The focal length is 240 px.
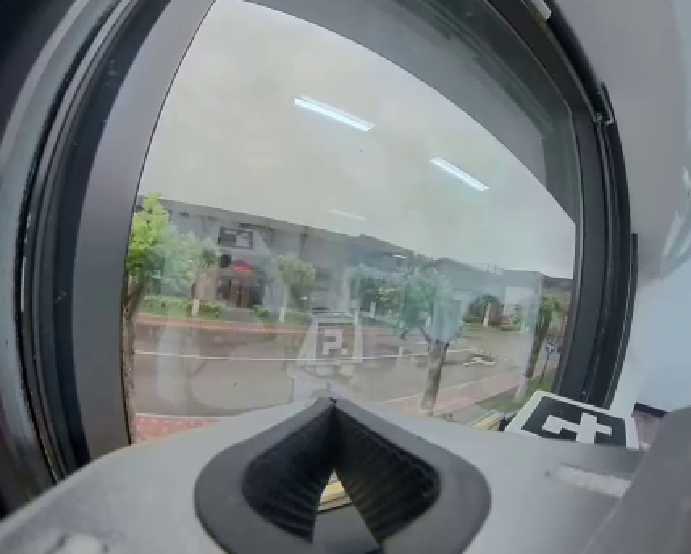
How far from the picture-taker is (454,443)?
6.6 centimetres

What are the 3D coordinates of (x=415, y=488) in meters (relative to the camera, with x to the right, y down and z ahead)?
(0.022, 0.063, 0.058)

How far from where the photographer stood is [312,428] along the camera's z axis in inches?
3.32

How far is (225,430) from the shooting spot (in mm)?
71

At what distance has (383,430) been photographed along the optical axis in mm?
76

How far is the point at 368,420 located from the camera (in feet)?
0.27

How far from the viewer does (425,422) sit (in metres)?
0.08

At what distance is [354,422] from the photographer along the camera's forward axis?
8.5cm

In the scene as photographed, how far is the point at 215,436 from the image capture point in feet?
0.22

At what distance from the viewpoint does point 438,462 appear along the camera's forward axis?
0.06 metres

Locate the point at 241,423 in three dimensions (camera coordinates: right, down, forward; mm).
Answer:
(-38, 55, 77)
